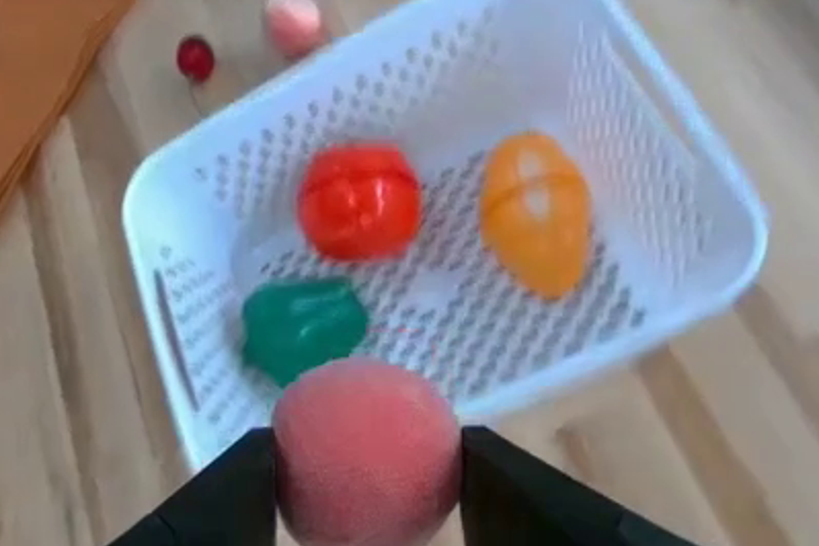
Let me know the depth of the red tomato-like ball @ (360, 198).
A: 89 millimeters
B: 156 millimeters
C: 50 millimeters
D: 276 millimeters
D

Tell me how far into the scene the round pink fruit @ (364, 460) sits, measured from the camera.
A: 326 millimeters
B: 96 millimeters
C: 52 millimeters
D: 176 millimeters
B

width check, the red tomato-like ball @ (360, 198) vs 80 millimeters: is it wider
A: Yes
B: No
B

